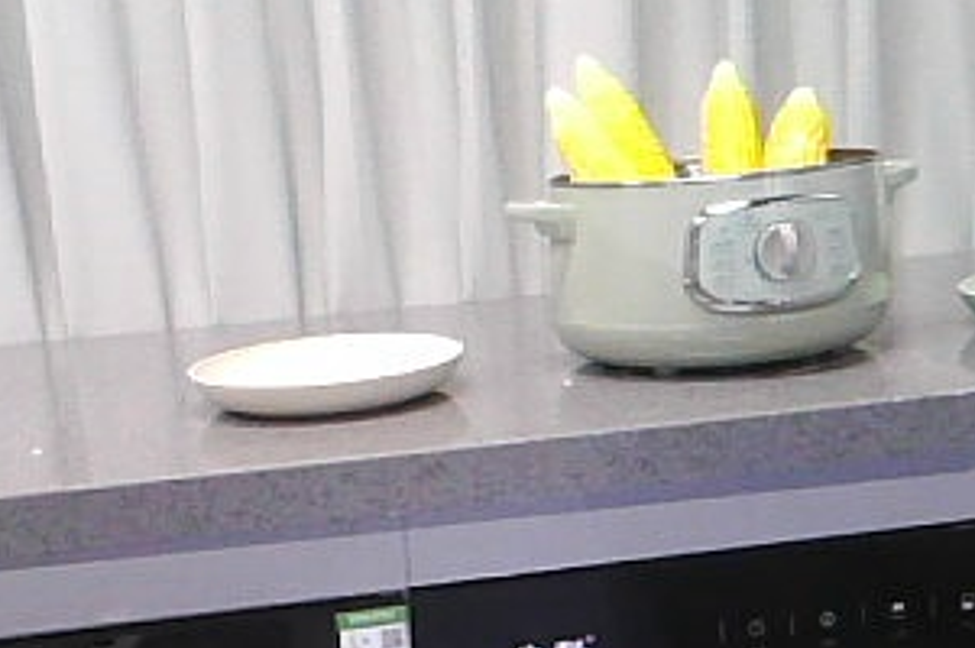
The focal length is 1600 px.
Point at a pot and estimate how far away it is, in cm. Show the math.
Position in the image: (753, 267)
Edge pixels: (553, 282), (885, 248)
Size in the image = sqrt((885 - 553)^2 + (282 - 248)^2) = 334 px
Physical size ≈ 22.6 cm
Depth = focal length * physical size / size in the image = 1600 * 22.6 / 334 = 108.3 cm
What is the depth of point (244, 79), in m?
1.502
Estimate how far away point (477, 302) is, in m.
1.573
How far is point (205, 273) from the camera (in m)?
1.553
